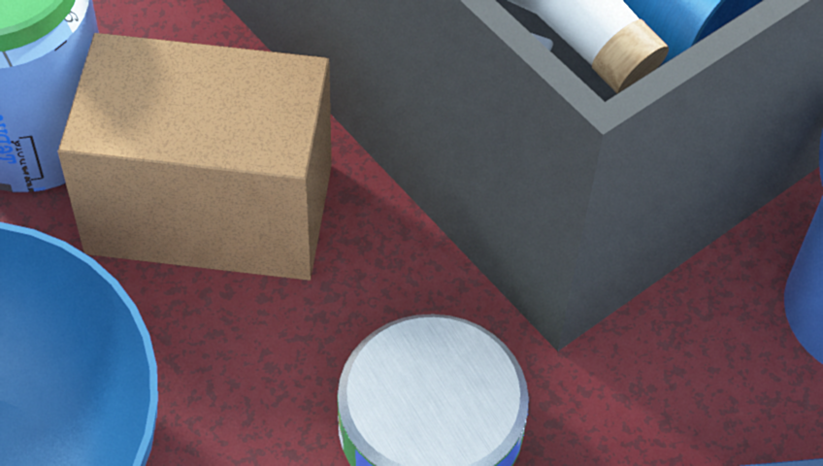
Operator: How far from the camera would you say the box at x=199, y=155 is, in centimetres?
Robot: 71.1 cm
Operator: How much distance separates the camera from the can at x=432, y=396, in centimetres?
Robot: 70.3 cm
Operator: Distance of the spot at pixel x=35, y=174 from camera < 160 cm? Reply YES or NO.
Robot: YES
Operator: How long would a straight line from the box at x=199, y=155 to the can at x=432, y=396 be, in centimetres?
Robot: 15.0 cm
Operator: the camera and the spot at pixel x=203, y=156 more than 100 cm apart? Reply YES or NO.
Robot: NO
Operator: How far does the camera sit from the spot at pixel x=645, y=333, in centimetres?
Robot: 76.5 cm
